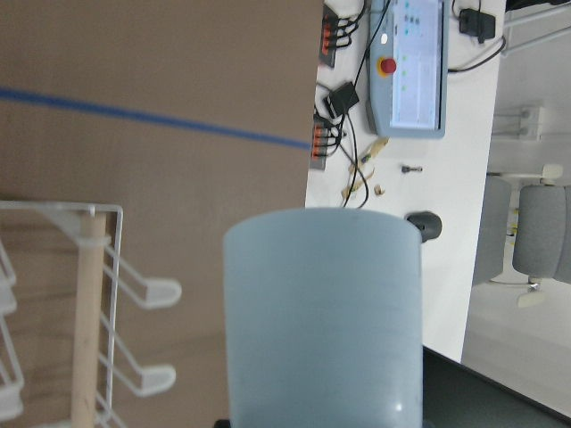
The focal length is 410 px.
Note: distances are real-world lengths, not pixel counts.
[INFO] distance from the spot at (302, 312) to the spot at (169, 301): 0.214 meters
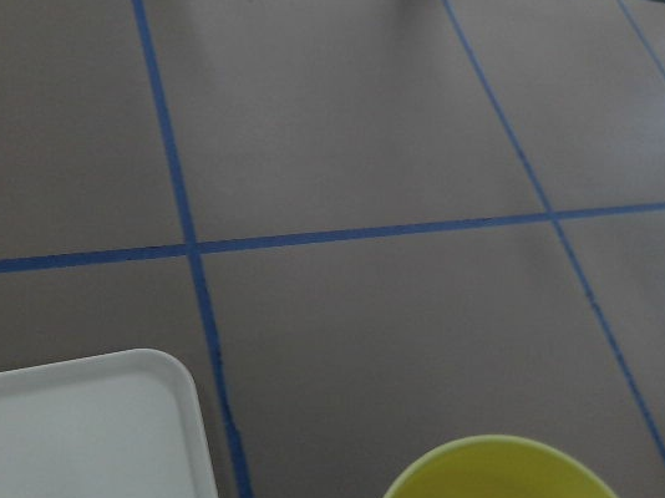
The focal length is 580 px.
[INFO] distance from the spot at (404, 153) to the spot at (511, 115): 0.188 meters
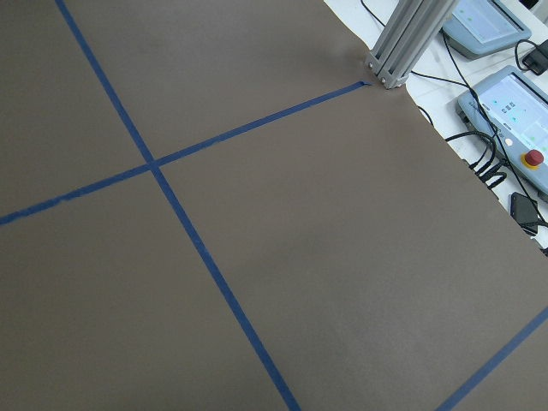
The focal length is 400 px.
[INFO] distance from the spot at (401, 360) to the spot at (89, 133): 0.437 meters
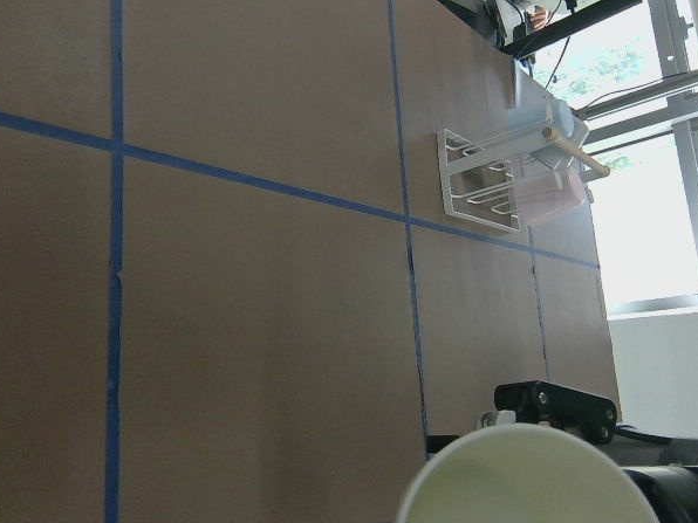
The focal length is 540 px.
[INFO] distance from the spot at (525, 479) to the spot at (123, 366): 0.298 meters
